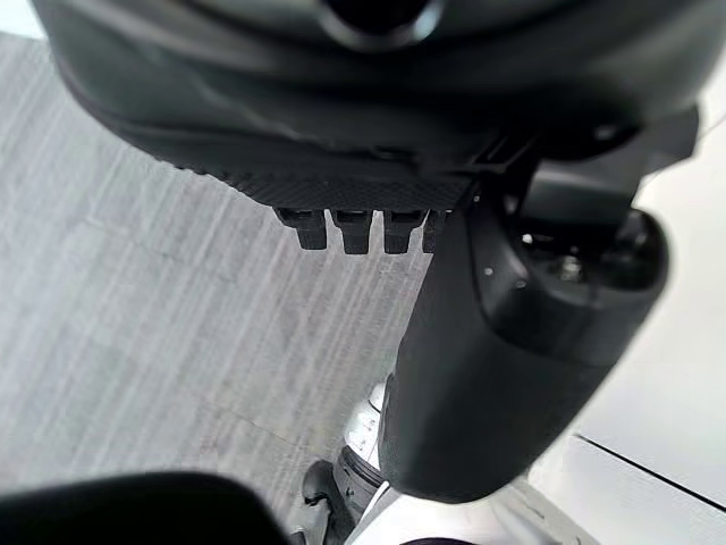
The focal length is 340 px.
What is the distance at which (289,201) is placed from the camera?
8.4 centimetres

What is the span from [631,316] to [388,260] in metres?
0.601

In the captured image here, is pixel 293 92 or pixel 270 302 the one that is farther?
pixel 270 302

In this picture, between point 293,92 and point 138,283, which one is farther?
point 138,283

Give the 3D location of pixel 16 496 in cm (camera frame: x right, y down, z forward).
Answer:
(-5.6, 3.1, 5.0)

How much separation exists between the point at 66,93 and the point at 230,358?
2.584ft

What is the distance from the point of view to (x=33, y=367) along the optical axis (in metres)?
0.714

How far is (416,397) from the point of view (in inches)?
3.04

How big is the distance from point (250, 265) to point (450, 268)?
668 mm

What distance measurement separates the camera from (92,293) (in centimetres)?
72.9

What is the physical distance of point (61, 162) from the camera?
0.775m

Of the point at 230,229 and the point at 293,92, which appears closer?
the point at 293,92

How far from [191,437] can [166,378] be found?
0.404 feet

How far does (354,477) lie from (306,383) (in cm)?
33.7

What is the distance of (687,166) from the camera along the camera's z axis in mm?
449

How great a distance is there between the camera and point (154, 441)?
2.158 feet

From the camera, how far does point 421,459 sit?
8.8 centimetres

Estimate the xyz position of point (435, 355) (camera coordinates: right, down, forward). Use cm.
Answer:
(1.1, 1.3, 6.8)

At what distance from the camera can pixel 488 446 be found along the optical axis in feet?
0.248

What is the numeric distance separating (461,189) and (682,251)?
0.473 meters

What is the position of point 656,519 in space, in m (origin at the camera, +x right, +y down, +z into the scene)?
(0.235, 0.192, 0.283)
